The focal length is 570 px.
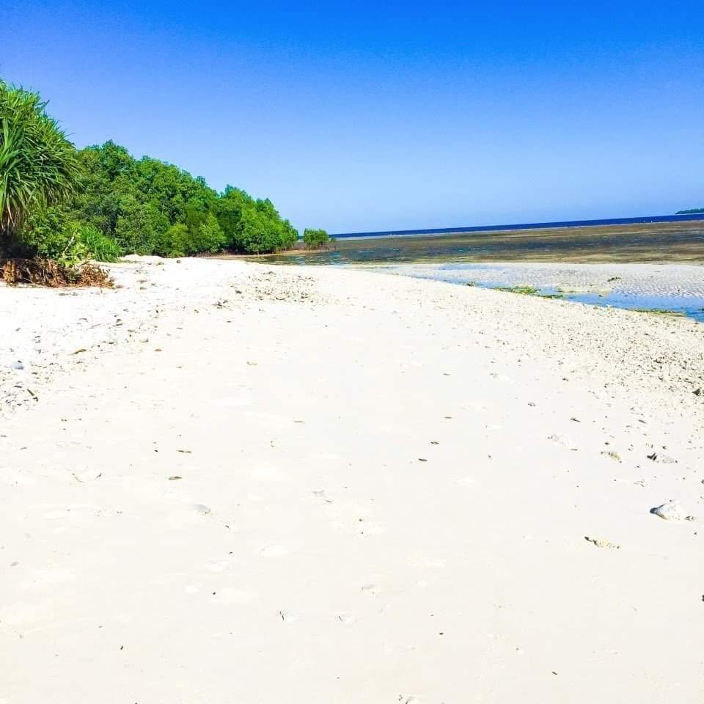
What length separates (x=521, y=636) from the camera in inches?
106

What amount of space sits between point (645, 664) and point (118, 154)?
6504 centimetres

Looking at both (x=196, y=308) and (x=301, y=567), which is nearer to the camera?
(x=301, y=567)

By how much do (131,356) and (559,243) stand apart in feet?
217

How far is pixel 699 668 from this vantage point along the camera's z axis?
254 centimetres

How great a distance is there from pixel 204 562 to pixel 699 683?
7.96 feet

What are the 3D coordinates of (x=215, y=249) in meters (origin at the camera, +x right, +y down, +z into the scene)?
(-14.51, -10.92, 60.84)

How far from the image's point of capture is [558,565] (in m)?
3.33

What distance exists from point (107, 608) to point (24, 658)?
403 mm

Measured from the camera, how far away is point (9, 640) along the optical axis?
244 centimetres

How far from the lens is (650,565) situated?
3402 mm

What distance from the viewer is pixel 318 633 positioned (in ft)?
8.72

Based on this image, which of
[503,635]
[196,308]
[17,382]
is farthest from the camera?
[196,308]

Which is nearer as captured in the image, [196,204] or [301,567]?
[301,567]

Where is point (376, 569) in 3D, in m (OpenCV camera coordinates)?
(0.14, 1.22, 3.21)

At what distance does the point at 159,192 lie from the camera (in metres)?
59.5

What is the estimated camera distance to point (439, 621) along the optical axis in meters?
2.77

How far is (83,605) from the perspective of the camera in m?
2.70

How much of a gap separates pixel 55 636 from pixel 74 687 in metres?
0.34

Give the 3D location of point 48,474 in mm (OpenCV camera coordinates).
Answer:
(-2152, 867, 4047)

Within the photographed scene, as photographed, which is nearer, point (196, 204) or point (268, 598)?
point (268, 598)

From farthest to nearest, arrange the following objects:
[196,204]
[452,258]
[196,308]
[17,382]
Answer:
[196,204], [452,258], [196,308], [17,382]

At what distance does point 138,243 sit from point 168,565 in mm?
37689
